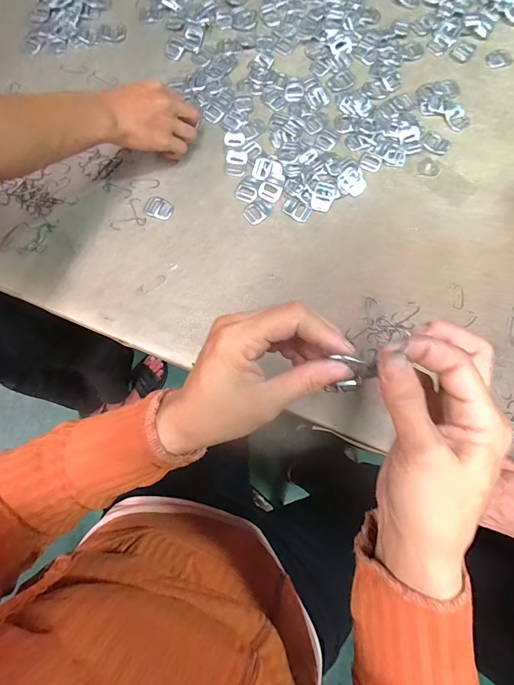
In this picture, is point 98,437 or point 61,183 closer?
point 98,437

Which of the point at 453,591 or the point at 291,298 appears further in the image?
the point at 291,298

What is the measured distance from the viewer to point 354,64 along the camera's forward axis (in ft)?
1.745

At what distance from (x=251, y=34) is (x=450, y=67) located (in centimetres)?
31.7

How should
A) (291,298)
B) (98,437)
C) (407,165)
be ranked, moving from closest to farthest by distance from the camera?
(98,437) < (291,298) < (407,165)

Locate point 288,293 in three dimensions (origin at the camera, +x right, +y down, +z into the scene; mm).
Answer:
(41, -63, 445)

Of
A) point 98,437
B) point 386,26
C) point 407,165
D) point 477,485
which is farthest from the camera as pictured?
point 386,26

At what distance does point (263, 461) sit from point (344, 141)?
95.4 cm

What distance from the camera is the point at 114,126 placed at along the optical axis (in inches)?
15.24

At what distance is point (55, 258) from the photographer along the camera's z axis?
0.453 m

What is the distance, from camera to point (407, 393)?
181 millimetres

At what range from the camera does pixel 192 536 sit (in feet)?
1.192

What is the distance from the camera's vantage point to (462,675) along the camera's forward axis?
0.200m

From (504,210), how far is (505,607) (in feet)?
2.075

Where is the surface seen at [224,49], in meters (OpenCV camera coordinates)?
(-0.052, -0.461, 0.542)

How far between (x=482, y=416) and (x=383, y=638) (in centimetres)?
15.6

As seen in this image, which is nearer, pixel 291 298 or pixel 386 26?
pixel 291 298

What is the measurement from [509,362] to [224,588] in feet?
1.363

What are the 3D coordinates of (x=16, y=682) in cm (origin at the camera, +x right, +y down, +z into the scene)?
(-10.1, 14.2, 14.4)

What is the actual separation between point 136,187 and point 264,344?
0.400 metres

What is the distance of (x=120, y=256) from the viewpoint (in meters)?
0.452

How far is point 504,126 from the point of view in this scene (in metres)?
0.511

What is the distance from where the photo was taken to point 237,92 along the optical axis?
51.9 cm
